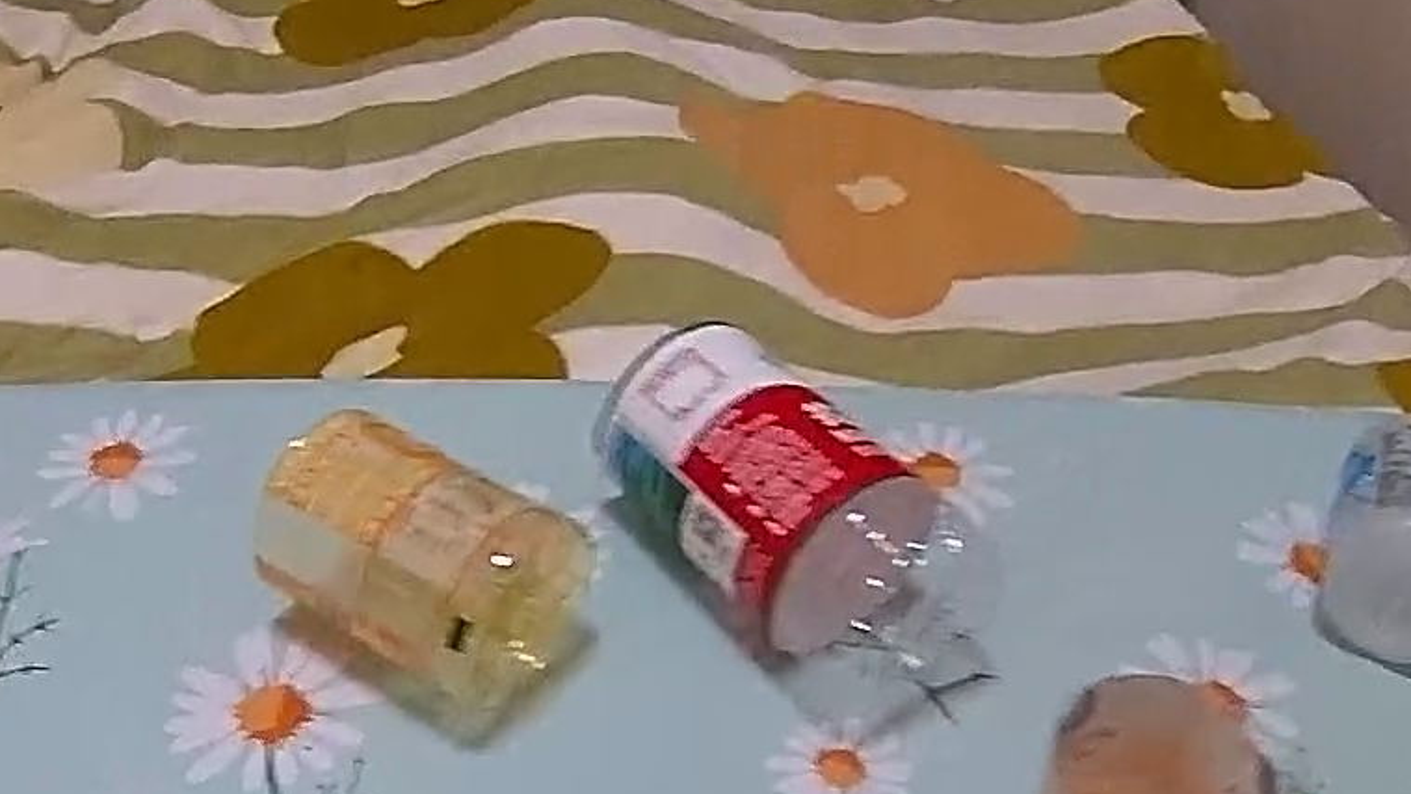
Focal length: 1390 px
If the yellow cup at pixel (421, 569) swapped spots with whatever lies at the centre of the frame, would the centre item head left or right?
left
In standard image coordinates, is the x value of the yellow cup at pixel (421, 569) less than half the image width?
yes
